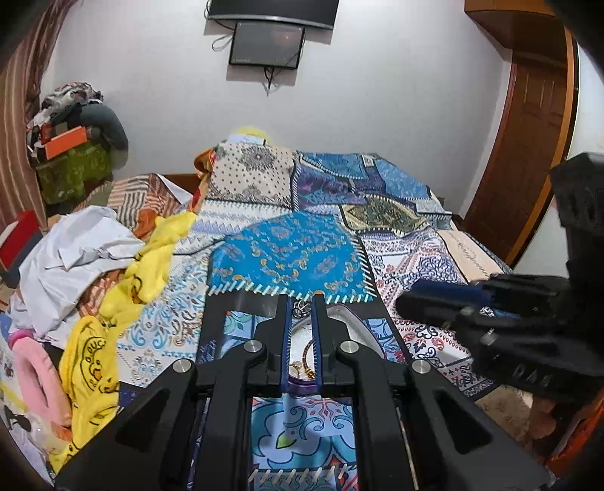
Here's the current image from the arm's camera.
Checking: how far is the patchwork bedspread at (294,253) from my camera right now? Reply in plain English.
About 33.4 cm.

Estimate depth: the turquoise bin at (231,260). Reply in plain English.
I can't answer that: there isn't a turquoise bin in the photo.

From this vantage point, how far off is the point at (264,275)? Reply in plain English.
Roughly 27.5 cm from the viewpoint.

